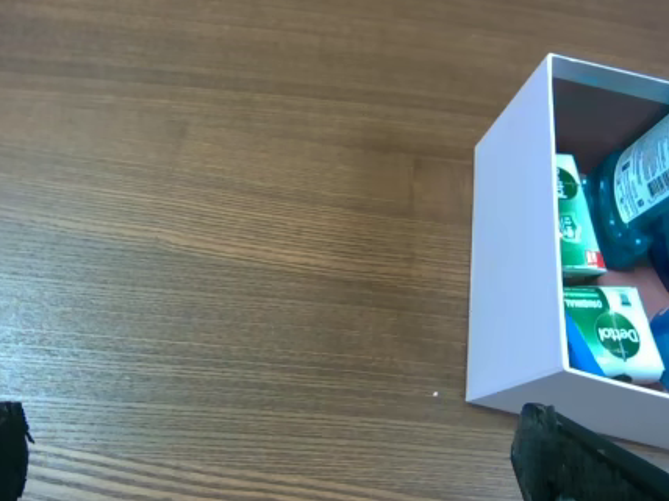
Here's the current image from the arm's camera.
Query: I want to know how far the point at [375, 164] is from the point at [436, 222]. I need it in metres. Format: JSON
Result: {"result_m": 0.059}
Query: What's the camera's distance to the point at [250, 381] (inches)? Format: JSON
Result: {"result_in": 11.1}
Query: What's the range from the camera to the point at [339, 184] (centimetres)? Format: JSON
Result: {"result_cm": 35.1}
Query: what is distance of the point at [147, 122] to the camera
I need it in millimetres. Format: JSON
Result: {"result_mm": 340}
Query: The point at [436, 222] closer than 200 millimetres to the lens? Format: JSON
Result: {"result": false}
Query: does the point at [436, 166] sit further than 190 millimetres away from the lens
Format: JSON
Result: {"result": true}
